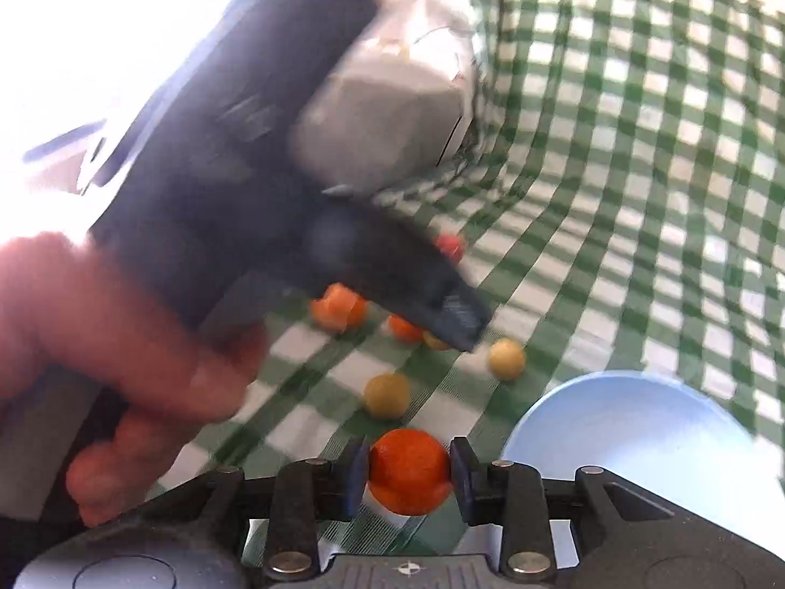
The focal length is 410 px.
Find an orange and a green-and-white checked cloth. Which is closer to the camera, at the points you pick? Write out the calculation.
Orange: pixel (409, 466), depth: about 12.2 cm
Green-and-white checked cloth: pixel (647, 204), depth: about 44.9 cm
Comparison: 12.2 < 44.9
Closer to the camera: orange
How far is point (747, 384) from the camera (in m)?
0.27
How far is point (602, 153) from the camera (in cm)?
47.5
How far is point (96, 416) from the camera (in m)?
0.08
